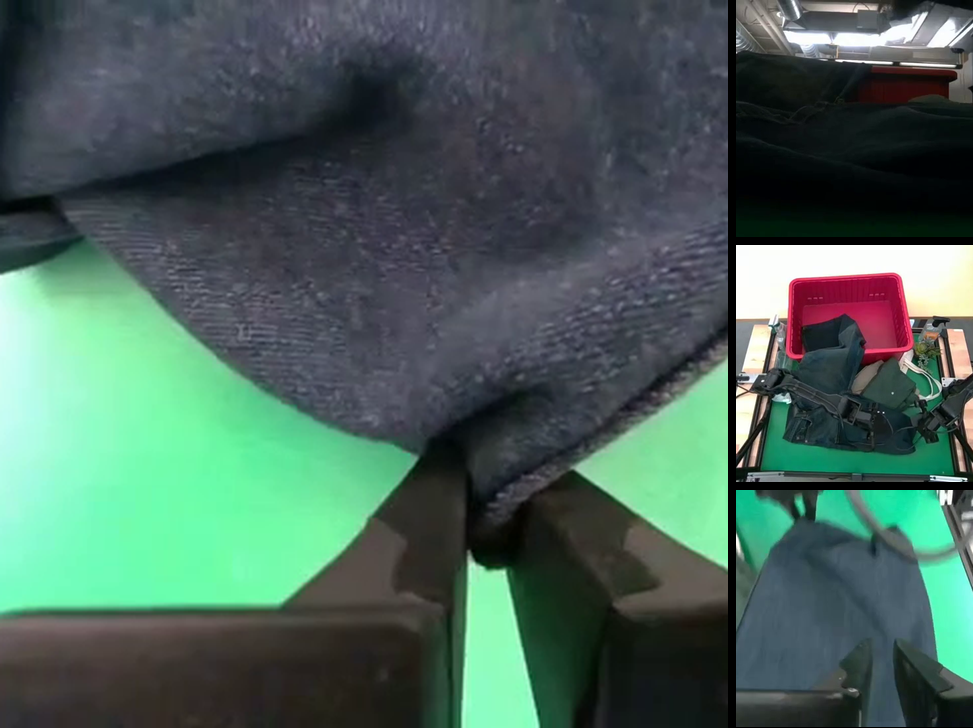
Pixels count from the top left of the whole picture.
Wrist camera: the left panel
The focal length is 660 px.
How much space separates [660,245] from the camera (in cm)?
8.9

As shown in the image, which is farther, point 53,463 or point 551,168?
point 53,463

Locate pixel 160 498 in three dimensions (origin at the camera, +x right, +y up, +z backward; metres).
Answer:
(-0.044, -0.030, -0.147)

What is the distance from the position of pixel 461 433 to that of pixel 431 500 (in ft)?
0.07

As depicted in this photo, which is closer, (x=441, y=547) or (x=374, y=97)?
(x=441, y=547)

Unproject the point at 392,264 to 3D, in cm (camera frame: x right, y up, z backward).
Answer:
(0.5, 1.7, -10.9)

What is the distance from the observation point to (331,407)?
11.0 cm

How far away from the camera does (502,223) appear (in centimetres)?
10.5

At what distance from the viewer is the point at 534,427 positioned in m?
0.09

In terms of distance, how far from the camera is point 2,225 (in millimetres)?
115

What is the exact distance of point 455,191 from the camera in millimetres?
106

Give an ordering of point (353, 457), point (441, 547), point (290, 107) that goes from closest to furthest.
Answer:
point (441, 547) → point (290, 107) → point (353, 457)

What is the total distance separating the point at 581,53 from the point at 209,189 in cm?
6.4

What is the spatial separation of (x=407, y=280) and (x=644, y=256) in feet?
0.12

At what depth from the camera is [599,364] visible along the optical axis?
0.09m

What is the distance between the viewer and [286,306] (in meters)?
0.11

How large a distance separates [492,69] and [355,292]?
0.04 m
